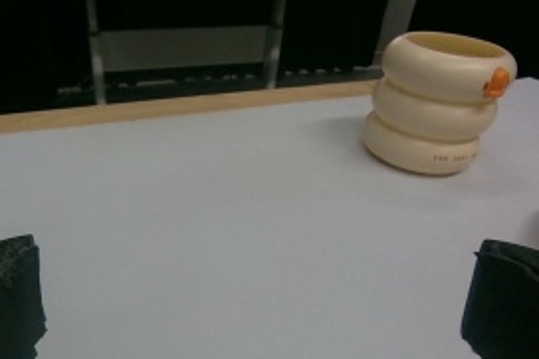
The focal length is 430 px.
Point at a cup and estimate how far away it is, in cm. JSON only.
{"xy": [442, 102], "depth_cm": 33.8}
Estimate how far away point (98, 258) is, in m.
0.270
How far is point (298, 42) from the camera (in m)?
2.137
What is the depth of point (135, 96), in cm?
199.9
